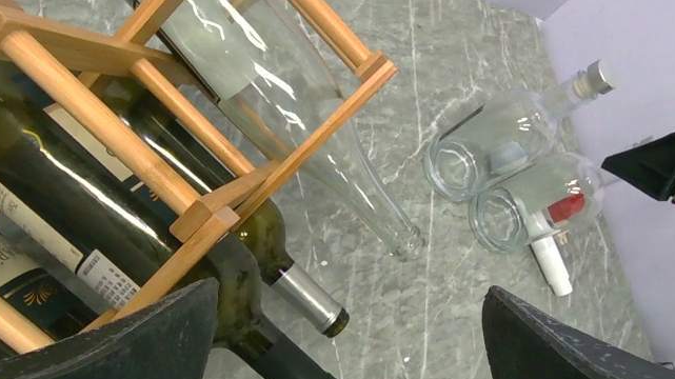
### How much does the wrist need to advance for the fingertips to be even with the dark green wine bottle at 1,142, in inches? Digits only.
3.3

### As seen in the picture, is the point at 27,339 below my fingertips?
yes

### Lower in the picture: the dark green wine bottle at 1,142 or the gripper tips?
the gripper tips

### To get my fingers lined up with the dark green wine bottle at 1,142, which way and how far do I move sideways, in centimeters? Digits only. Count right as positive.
-16.5

